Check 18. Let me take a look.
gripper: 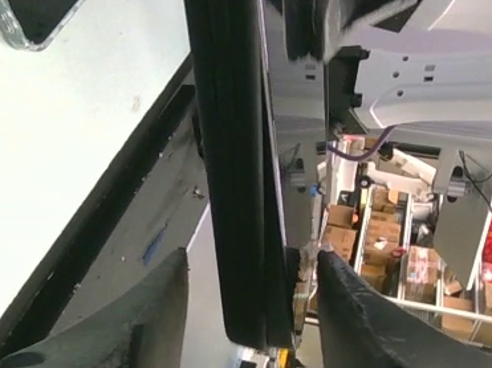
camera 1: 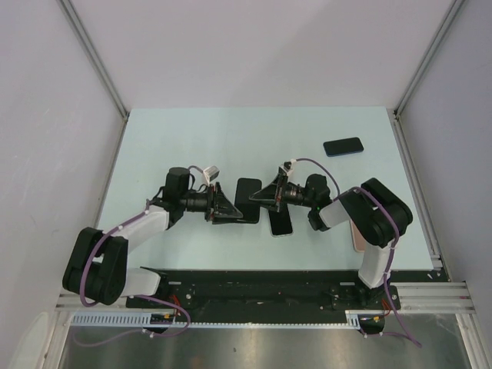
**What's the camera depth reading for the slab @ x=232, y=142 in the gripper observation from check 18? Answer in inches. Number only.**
4.1

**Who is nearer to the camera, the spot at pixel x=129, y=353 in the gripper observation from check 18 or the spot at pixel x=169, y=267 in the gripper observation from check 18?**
spot at pixel x=129, y=353 in the gripper observation from check 18

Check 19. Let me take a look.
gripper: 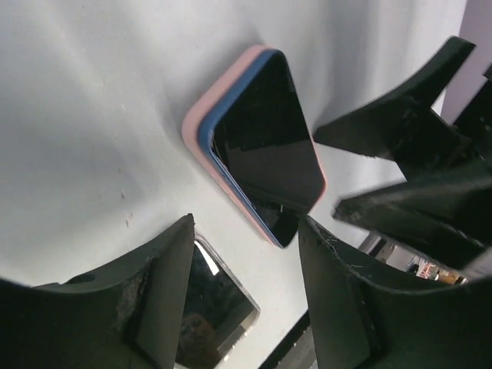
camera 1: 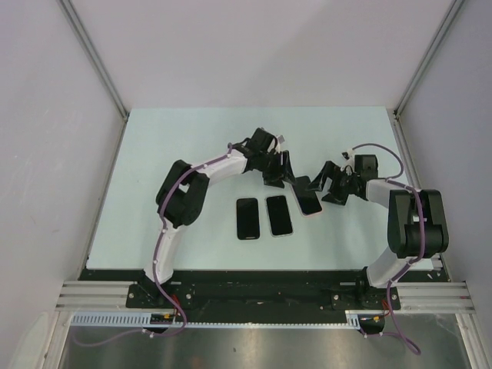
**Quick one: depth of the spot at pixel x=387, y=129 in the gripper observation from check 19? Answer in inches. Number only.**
9.4

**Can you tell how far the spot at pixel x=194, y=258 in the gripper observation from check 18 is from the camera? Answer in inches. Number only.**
21.0

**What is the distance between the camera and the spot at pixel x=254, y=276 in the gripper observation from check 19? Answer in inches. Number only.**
10.4

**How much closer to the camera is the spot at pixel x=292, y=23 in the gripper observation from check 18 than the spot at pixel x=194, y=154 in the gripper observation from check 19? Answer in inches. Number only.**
1.8

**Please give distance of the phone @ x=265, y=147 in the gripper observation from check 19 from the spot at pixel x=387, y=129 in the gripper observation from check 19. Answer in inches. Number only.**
4.7

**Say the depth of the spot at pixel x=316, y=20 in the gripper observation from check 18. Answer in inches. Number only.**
4.8

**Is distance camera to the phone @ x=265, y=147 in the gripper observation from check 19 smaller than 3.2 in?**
no

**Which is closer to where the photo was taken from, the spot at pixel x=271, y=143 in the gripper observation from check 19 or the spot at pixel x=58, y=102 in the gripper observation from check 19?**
spot at pixel x=58, y=102 in the gripper observation from check 19

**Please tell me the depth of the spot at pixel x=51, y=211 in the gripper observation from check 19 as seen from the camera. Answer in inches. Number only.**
5.1

